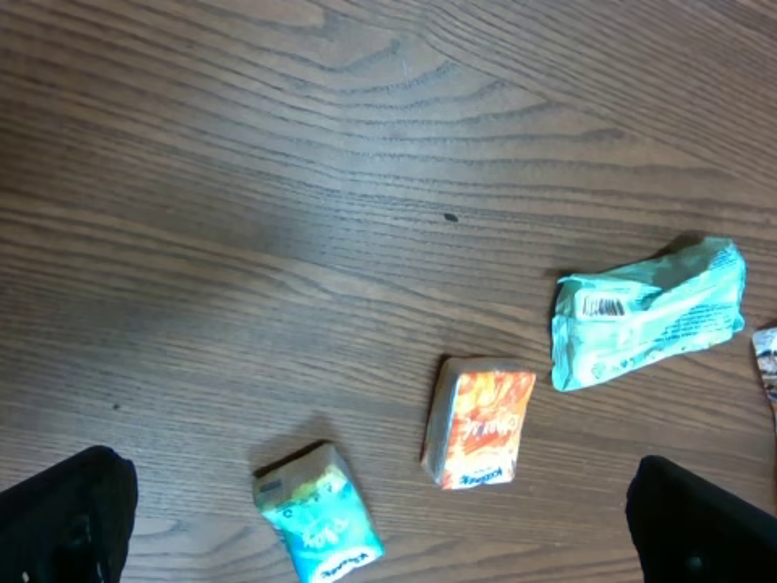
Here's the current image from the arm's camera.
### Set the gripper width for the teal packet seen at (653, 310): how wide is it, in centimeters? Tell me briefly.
The width across the teal packet seen at (653, 310) works out to 5.9 centimeters.

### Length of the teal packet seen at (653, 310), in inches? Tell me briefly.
The estimated length of the teal packet seen at (653, 310) is 4.7 inches.

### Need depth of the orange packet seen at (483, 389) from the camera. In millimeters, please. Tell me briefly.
The camera is separated from the orange packet seen at (483, 389) by 298 millimeters.

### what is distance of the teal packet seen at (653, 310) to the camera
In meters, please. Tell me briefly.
Measured from the camera, the teal packet seen at (653, 310) is 0.309 meters away.

